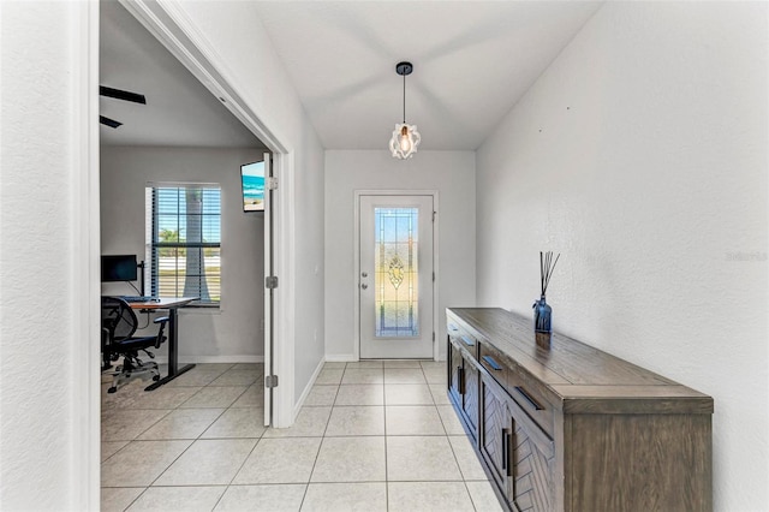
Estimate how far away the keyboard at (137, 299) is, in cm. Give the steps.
Edge pixels: (120, 298), (156, 299)
True size ≈ 39.1 cm
Size in the image = √((156 − 120)² + (299 − 298)²) = 36 px
Focal length ≈ 340 px
Depth = focal length × true size ÷ size in the image = 340 × 39.1 ÷ 36 = 369.3 cm
